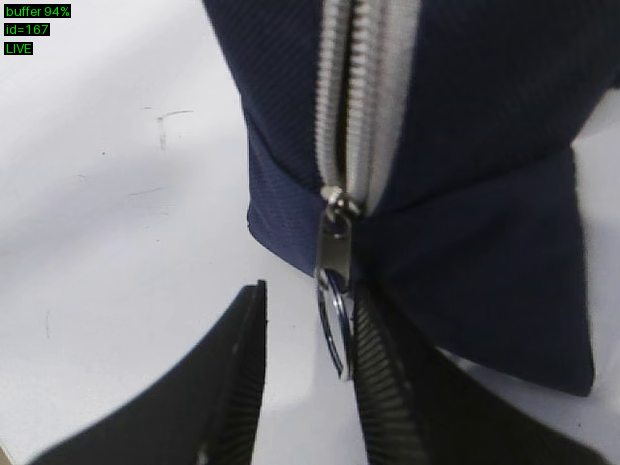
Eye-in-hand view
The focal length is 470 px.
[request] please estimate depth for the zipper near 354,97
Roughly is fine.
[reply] approx. 8 cm
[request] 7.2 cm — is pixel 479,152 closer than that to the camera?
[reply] no
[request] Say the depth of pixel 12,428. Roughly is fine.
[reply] approx. 17 cm
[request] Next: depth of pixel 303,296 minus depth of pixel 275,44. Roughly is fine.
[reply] approx. 11 cm
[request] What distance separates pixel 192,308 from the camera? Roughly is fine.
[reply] approx. 20 cm
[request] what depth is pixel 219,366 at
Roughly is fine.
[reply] approx. 8 cm
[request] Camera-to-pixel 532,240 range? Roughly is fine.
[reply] approx. 12 cm
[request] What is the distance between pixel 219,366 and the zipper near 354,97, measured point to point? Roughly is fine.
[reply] approx. 5 cm
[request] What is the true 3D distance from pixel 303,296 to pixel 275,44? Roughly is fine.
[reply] approx. 13 cm
